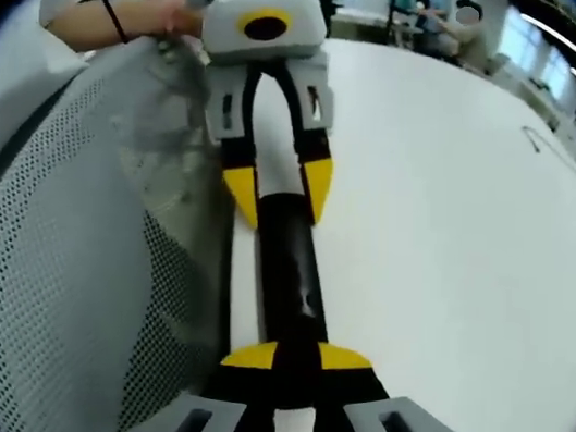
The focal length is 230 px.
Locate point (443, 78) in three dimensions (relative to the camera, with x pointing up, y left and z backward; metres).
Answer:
(0.362, -0.392, -0.414)

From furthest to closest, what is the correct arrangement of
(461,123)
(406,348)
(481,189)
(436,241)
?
1. (461,123)
2. (481,189)
3. (436,241)
4. (406,348)

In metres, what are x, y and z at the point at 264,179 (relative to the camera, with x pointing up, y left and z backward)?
(0.034, 0.022, -0.209)

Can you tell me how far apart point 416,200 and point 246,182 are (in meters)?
0.152

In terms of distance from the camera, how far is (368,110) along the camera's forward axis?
0.280m

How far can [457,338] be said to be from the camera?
12.1 cm

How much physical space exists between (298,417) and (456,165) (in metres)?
0.298

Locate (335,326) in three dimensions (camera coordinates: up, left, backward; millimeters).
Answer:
(-72, -31, -136)

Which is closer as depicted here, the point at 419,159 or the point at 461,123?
the point at 419,159

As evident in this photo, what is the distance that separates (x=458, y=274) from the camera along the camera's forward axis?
14.9cm

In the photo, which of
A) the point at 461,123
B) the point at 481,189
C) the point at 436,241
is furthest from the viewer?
the point at 461,123

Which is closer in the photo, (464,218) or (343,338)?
(343,338)

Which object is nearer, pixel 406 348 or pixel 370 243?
pixel 406 348

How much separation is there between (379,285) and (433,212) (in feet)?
0.310

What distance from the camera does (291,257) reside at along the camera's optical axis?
5.80 inches

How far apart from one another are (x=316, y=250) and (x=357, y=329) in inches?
2.52

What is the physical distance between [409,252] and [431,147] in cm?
16.0

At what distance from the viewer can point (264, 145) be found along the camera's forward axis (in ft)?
0.774

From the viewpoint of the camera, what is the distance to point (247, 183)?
0.157 meters

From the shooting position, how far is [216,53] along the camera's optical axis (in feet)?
0.374

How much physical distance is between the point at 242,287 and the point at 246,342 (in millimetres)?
38

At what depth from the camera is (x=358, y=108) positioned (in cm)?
28.2

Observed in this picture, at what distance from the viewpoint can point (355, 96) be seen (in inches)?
11.95
